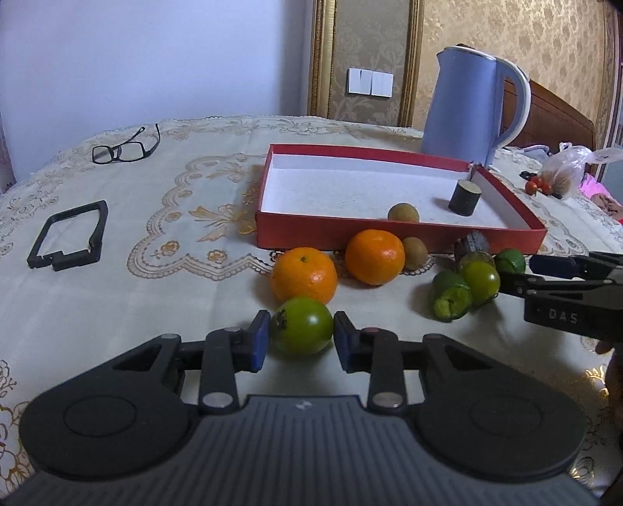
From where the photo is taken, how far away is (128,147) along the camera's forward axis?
464mm

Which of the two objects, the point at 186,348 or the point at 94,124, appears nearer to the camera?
the point at 186,348

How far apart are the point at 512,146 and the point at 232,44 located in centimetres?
129.3

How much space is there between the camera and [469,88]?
1.260 ft

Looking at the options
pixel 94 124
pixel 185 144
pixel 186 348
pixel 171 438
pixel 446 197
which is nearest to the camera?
pixel 171 438

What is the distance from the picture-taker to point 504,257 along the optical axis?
0.659 ft

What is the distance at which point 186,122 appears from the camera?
60.7 centimetres

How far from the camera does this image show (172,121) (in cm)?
62.5

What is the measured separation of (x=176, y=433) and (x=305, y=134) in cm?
55.7

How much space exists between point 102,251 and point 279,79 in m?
0.87

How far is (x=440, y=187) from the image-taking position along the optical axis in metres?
0.37

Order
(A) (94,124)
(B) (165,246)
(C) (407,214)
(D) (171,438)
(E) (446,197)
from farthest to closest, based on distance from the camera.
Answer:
(A) (94,124) > (E) (446,197) > (C) (407,214) > (B) (165,246) > (D) (171,438)

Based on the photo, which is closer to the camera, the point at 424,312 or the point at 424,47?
the point at 424,312

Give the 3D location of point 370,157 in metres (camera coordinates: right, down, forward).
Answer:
(0.092, -0.122, 0.378)

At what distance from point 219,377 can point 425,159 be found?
0.41 metres

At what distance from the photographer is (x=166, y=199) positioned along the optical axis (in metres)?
0.30

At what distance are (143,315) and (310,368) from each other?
0.378ft

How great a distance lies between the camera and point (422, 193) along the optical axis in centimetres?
34.6

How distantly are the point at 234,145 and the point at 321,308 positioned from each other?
39.8cm

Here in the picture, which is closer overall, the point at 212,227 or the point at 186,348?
the point at 186,348

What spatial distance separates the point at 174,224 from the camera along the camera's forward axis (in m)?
0.26

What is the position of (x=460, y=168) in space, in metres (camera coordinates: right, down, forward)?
(0.243, -0.119, 0.388)

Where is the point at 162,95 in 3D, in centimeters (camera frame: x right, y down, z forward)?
(-46.7, -50.1, 79.3)
